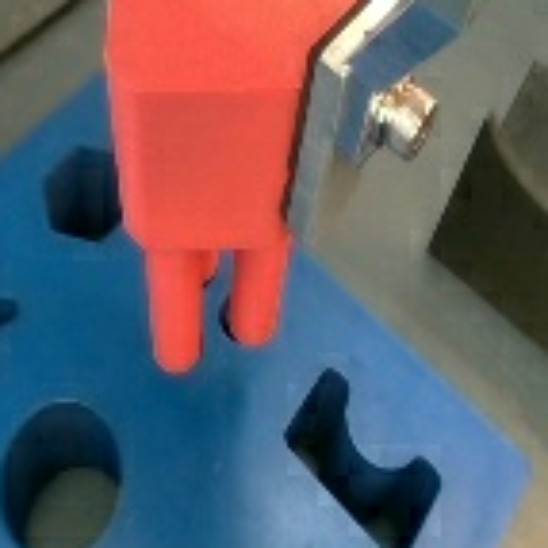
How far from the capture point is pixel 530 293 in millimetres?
304

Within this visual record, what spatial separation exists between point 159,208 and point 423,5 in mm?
66

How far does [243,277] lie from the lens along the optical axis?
0.584 ft

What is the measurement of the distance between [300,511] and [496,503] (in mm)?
69

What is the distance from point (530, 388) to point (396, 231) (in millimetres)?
85

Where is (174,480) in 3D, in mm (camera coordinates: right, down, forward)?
(-35, 54, 208)

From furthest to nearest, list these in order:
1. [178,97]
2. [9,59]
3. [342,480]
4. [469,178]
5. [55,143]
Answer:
1. [9,59]
2. [469,178]
3. [55,143]
4. [342,480]
5. [178,97]

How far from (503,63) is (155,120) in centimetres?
34.6

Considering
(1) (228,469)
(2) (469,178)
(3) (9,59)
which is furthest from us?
(3) (9,59)

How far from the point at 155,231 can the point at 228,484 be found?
0.092 m

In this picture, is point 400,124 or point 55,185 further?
point 55,185

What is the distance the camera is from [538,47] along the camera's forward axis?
0.423 meters

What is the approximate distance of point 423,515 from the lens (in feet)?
0.745

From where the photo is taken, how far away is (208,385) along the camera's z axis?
8.88 inches

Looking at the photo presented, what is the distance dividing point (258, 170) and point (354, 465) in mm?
125

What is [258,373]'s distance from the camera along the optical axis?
23.1cm

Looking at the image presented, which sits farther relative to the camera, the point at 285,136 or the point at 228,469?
the point at 228,469

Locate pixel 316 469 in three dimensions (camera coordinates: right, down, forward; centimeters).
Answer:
(1.7, 6.2, 26.5)

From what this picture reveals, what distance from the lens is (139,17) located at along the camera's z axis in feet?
0.407

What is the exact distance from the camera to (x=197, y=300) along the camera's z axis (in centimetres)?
17.5

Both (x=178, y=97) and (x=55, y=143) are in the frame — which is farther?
(x=55, y=143)

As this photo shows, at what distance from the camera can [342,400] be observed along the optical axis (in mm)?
239

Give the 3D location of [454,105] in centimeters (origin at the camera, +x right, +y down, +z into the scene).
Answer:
(11.0, -7.9, 38.6)
